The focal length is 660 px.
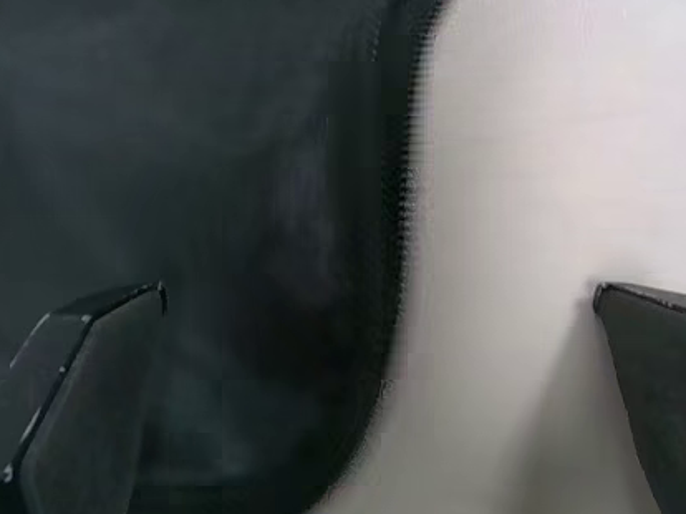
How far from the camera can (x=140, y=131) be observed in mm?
140

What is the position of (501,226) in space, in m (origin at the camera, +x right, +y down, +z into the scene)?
(0.027, -0.005, 0.114)

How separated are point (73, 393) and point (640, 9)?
4.69 inches

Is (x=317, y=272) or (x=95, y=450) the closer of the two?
(x=95, y=450)

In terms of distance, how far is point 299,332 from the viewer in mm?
110

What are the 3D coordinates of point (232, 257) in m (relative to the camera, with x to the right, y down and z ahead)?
(-0.020, 0.000, 0.117)

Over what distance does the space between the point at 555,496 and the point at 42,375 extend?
0.243 ft

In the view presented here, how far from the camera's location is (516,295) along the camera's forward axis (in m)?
0.109

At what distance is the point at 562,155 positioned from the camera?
116 mm

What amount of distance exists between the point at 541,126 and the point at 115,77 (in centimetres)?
9.7

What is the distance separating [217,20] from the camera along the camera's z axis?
14.7 centimetres

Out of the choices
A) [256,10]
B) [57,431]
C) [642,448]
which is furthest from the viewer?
[256,10]

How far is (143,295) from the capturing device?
0.303 feet

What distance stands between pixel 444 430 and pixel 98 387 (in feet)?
0.183

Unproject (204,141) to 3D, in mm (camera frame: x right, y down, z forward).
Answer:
(-28, -23, 132)

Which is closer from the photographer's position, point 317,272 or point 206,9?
point 317,272

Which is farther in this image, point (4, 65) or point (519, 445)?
point (4, 65)

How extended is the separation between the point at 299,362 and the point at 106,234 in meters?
0.052

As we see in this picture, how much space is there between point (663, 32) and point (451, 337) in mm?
70

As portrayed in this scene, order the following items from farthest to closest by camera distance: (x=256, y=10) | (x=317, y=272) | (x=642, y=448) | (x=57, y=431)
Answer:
(x=256, y=10)
(x=317, y=272)
(x=642, y=448)
(x=57, y=431)

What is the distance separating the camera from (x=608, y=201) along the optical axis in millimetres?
111

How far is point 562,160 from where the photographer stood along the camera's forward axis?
0.116m

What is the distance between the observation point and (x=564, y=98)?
0.120 metres
